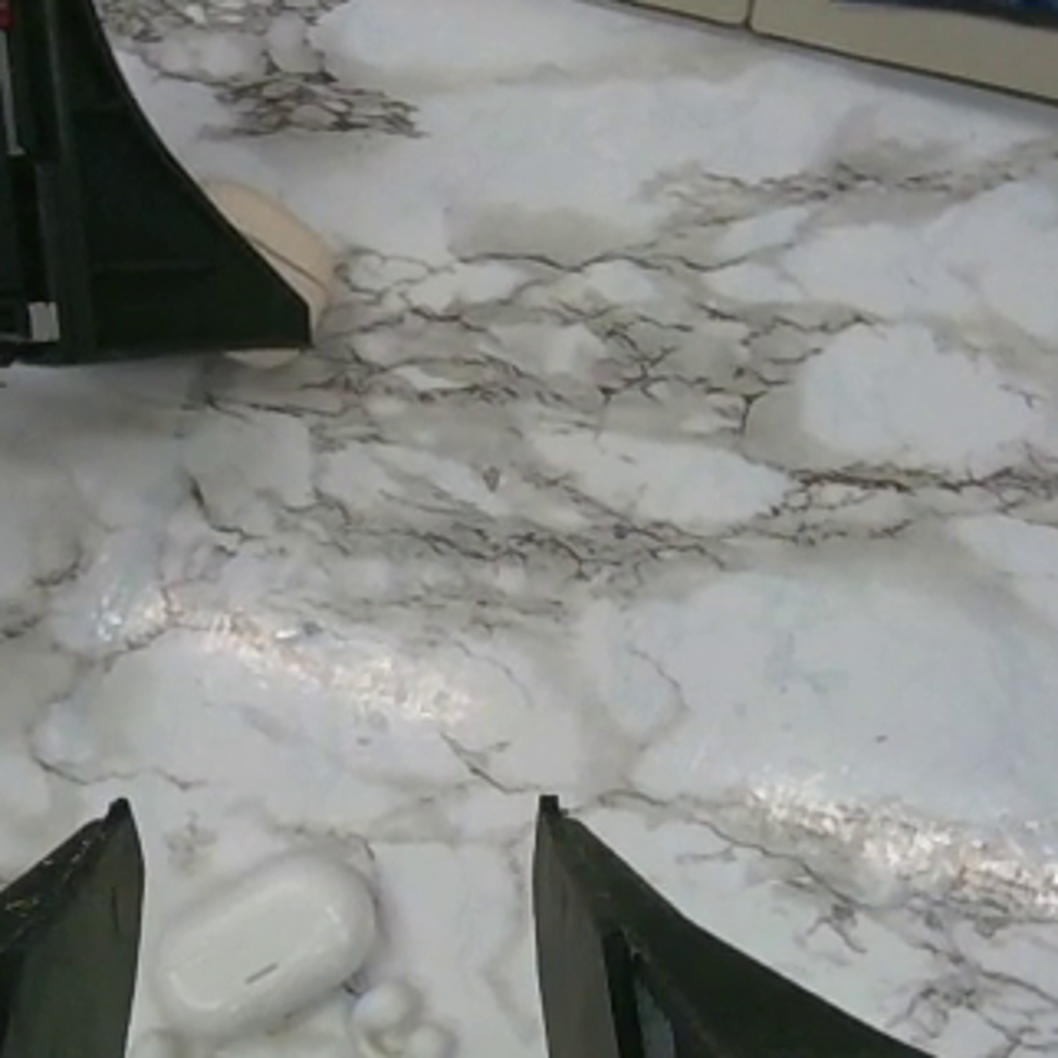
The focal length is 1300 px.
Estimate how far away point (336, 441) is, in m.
0.40
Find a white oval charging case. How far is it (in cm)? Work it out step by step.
Position in the image: (264, 941)
Edge pixels: (158, 1004), (369, 891)
Size in pixels = sqrt((369 - 158)^2 + (1004 - 891)^2) = 239 px
Physical size ≈ 6.6 cm
Distance = focal length * physical size / size in pixels = 1300 * 6.6 / 239 = 35.9 cm
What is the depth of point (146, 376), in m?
0.41
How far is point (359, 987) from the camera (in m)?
0.37
